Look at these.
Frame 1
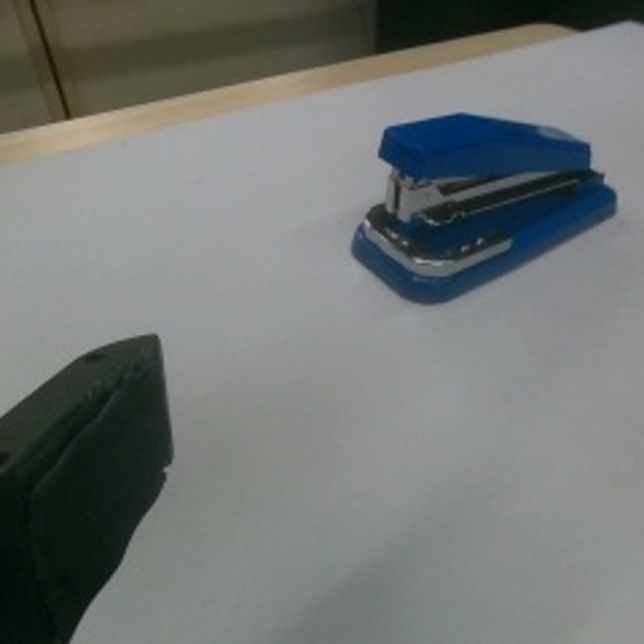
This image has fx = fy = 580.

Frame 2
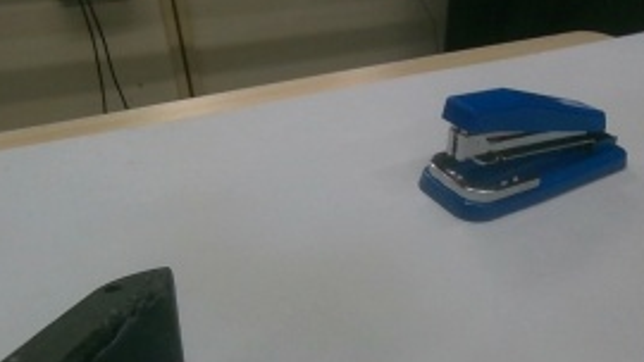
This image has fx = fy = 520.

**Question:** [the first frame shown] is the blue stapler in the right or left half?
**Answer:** Right

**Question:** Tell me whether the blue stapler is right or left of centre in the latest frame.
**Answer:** Right

